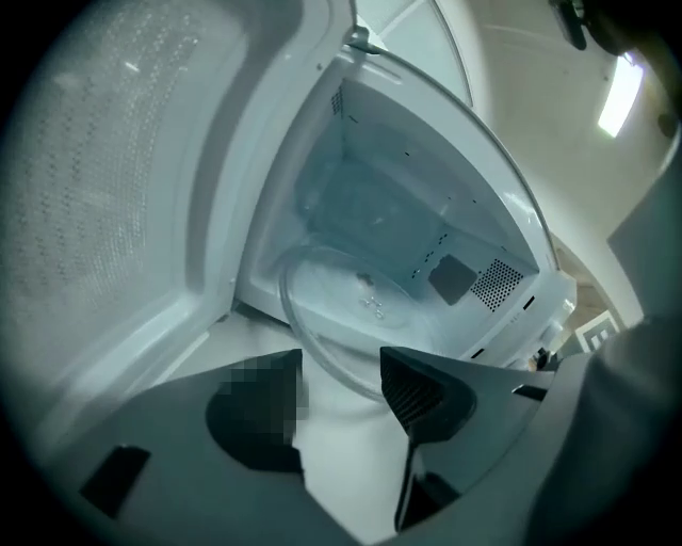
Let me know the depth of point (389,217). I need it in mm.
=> Point (389,217) sits about 344 mm away.
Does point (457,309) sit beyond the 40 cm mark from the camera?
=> No
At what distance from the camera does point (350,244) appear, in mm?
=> Its depth is about 368 mm.
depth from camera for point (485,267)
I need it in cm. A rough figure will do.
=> 20 cm from the camera.
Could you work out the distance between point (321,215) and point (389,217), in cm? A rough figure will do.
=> About 15 cm apart.
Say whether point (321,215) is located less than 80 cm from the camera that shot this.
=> Yes
